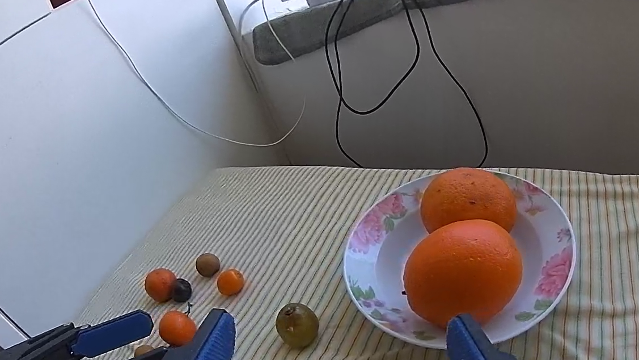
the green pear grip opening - 1.4 inches.
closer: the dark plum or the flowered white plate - The flowered white plate.
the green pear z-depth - 9.7 inches.
